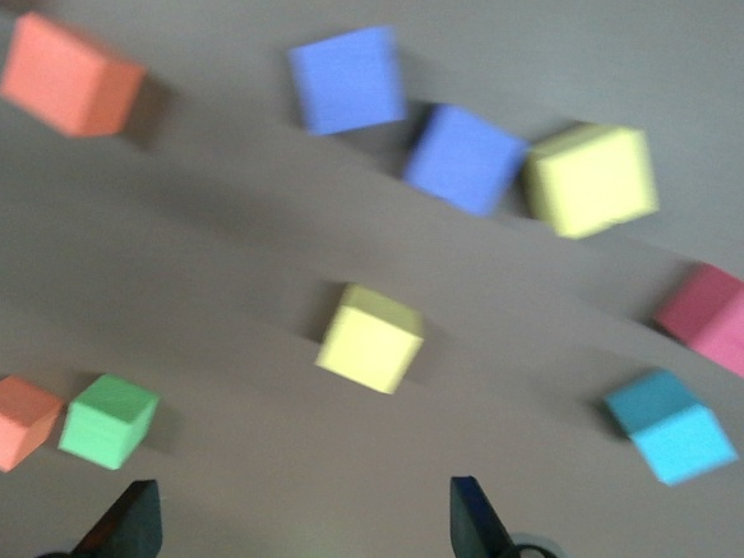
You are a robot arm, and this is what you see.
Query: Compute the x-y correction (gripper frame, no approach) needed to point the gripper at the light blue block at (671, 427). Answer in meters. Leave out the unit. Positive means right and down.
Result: (0.283, 0.065)
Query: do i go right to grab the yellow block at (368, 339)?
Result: yes
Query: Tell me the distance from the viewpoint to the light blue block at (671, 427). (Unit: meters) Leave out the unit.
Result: 0.396
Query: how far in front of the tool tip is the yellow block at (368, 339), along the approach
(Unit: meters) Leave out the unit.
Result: 0.238
